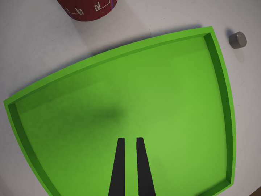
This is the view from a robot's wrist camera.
**How far is it from the fingertips to the cylinder located at (x=238, y=40)?**
0.179 meters.

